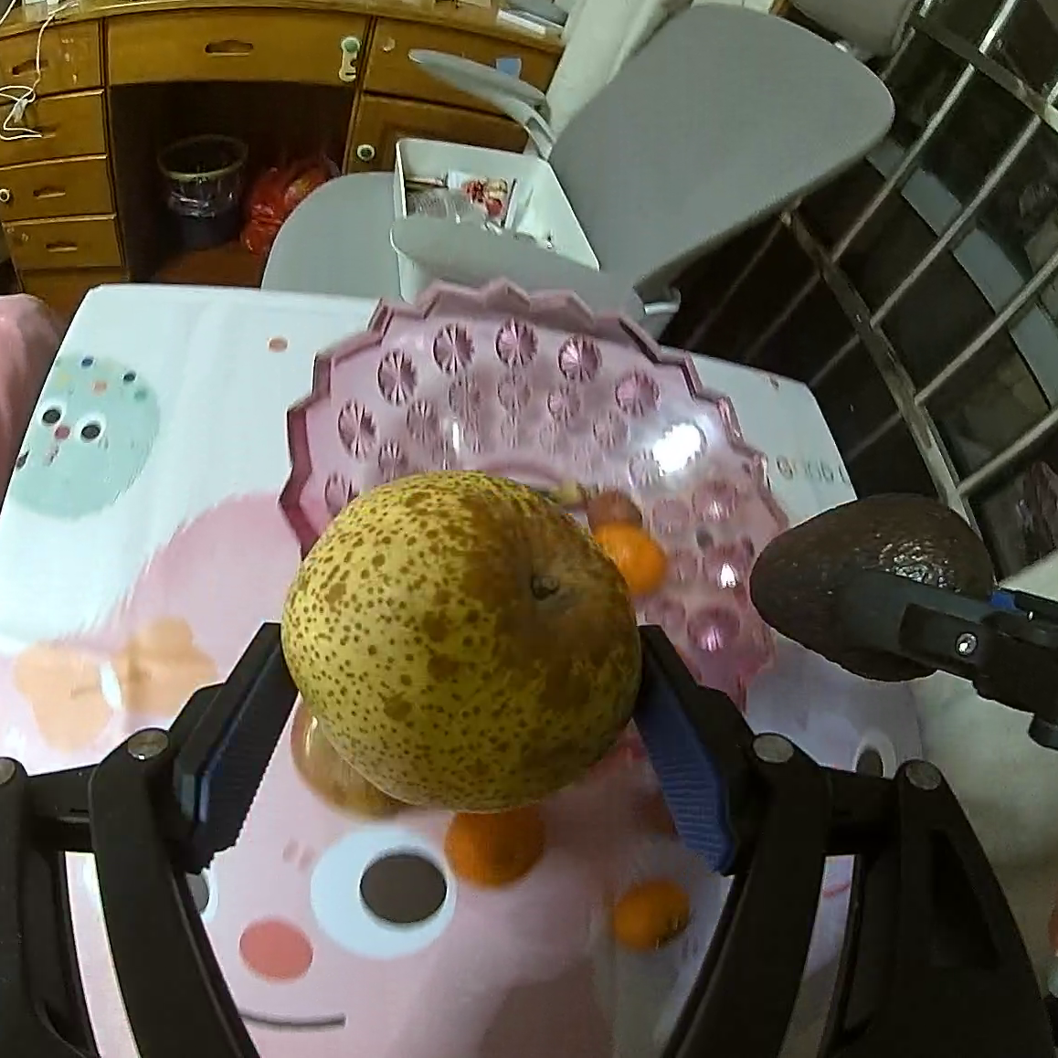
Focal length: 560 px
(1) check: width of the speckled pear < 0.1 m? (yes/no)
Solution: Yes
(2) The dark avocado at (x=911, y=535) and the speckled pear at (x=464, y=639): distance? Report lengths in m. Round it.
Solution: 0.12
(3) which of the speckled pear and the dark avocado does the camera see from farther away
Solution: dark avocado
